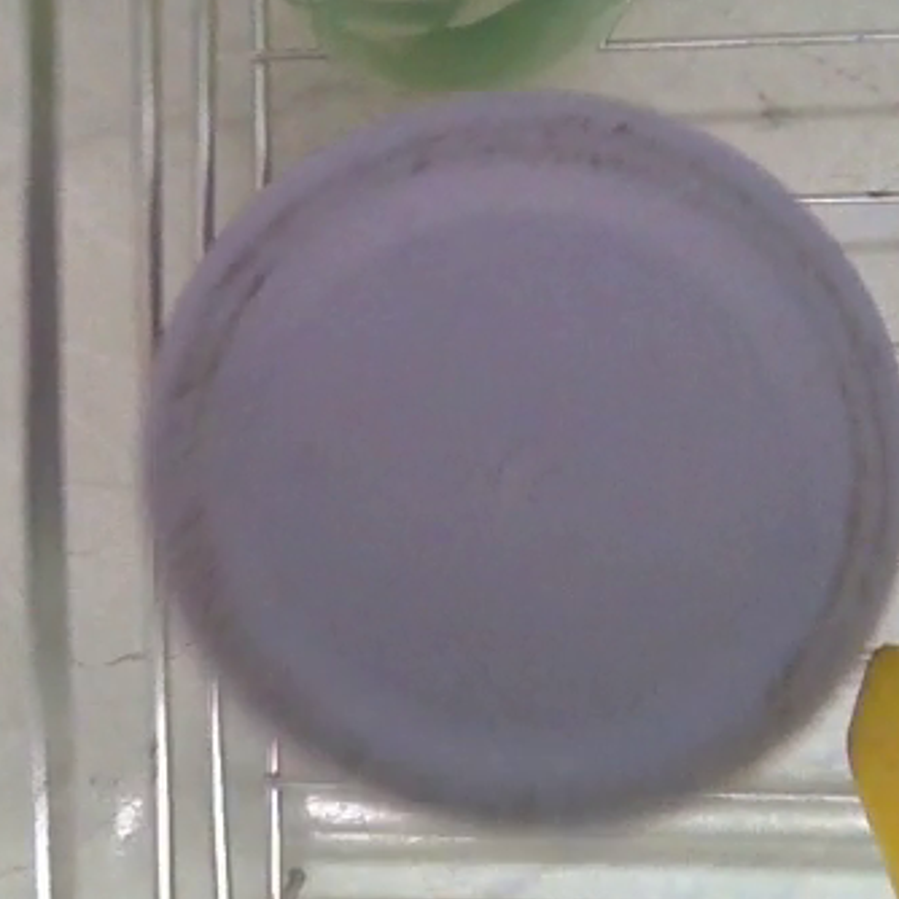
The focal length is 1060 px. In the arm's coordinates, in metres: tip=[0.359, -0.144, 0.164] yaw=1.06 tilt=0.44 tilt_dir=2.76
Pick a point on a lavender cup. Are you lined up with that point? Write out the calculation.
Lavender cup: pixel (528, 453)
Spot straight below the gripper: (319, 710)
Gap right in the picture ≈ 0.016 m
Gap up in the picture ≈ 0.024 m
Picture right, in the arm's axes = (cos(yaw), sin(yaw)) = (cos(1.06), sin(1.06)) = (0.489, 0.872)
Picture up, in the arm's axes = (-sin(yaw), cos(yaw)) = (-0.872, 0.489)
Move = gap right · picture right + gap up · picture up = 0.016 · (0.489, 0.872) + 0.024 · (-0.872, 0.489) = (-0.013, 0.026) m
Target = tip + move = (0.359, -0.144) + (-0.013, 0.026) = (0.346, -0.118) m
Distance to move = √((-0.013)² + 0.026²) = 0.029 m
Lined up (within 0.02 m)? 0.029 ≥ 0.02, so no
